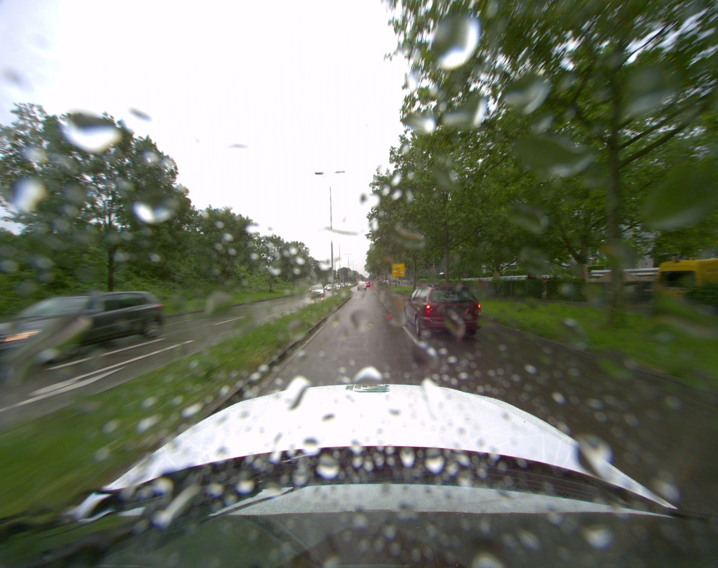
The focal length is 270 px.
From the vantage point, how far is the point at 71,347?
21.5 feet

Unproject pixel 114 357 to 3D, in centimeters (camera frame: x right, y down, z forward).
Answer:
(-582, 173, 627)

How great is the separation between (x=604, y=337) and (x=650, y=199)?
19.2m

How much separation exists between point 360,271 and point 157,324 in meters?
47.0

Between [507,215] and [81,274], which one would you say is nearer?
[507,215]

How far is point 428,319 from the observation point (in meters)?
6.67

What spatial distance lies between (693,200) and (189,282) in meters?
46.0

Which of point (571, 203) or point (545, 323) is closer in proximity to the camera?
point (545, 323)

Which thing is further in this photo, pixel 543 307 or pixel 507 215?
pixel 507 215

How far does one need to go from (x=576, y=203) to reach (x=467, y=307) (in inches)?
336

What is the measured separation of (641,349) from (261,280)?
2422 inches

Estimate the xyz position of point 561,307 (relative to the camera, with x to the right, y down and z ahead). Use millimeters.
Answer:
(8623, 1094, 11735)

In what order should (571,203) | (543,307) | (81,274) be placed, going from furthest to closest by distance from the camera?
(81,274)
(543,307)
(571,203)

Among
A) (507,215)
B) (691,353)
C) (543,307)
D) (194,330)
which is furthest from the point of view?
(507,215)

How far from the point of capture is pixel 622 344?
5.25 metres

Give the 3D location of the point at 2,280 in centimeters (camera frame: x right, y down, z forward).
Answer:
(-2262, -11, 1678)

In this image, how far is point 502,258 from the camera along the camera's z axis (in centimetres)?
3508

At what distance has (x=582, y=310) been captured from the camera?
1078 cm

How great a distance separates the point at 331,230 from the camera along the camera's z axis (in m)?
21.1

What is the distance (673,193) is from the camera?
54.2 feet

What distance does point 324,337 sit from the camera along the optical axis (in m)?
7.49

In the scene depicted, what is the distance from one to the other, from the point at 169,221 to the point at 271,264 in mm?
27875

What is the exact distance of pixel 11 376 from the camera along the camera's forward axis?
238 inches
